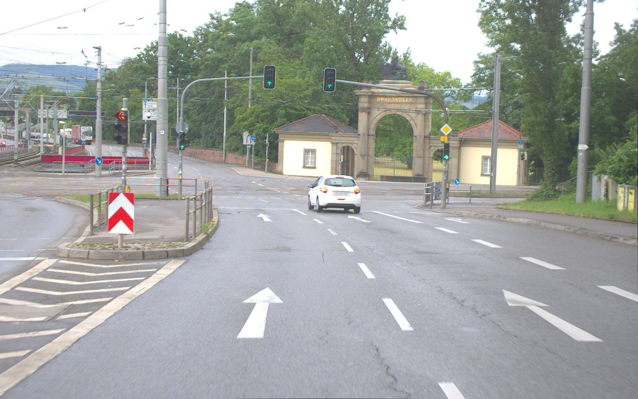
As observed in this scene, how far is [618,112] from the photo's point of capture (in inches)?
2200

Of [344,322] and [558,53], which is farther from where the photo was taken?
[558,53]

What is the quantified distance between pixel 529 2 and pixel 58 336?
4829cm

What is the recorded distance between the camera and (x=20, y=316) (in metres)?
12.8

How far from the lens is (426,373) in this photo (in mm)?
9118

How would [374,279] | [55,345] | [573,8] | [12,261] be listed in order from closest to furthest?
[55,345]
[374,279]
[12,261]
[573,8]

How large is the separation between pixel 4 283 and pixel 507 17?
4214 centimetres

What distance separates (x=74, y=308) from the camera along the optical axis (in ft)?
44.3

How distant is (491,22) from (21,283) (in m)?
45.9

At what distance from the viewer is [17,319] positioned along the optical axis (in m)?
12.3

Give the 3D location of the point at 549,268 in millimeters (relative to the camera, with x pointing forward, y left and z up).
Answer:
(19824, -4044, -1264)

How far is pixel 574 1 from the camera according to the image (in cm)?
5473

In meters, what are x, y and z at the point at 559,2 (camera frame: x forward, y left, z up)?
(55.83, -11.90, 9.42)

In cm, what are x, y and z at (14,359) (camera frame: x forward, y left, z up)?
(973, 259, -139)

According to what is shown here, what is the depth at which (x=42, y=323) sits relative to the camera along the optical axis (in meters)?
12.1

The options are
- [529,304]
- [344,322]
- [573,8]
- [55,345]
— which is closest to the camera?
[55,345]

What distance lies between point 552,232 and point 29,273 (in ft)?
57.5

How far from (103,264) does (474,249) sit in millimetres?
8767

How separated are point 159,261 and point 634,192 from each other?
21.5m

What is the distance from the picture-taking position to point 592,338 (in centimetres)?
1131

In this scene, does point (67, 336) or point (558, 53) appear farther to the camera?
point (558, 53)

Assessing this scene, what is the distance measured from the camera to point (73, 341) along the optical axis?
10759 millimetres

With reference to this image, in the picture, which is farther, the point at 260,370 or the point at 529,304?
the point at 529,304
